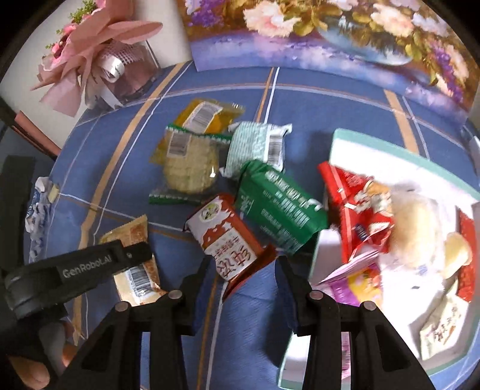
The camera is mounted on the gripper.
Ignore everything else; how wide is the green packet at <276, 204>? I need it in centimeters.
Answer: 4.8cm
For my depth test, please say which of the red packet at <357, 204> and the white tray at <345, 144> is the farther object.
Answer: the white tray
Where along the depth axis is the green packet at <276, 204>, counting from the camera? I need it in centimeters.
Answer: 12.7cm
